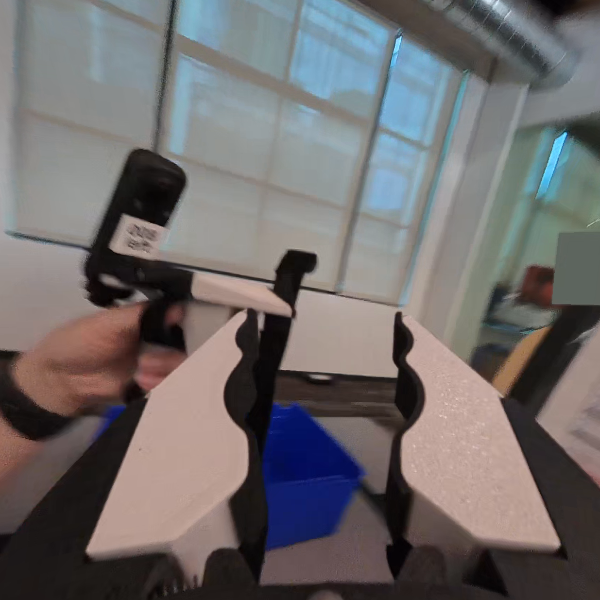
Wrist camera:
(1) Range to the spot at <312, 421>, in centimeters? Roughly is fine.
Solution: 59
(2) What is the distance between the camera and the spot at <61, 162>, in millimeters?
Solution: 2574
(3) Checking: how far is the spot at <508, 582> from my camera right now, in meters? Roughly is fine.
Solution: 0.05
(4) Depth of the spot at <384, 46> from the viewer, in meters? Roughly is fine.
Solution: 3.16
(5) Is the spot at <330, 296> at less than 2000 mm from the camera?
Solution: no
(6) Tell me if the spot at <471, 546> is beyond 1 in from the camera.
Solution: yes
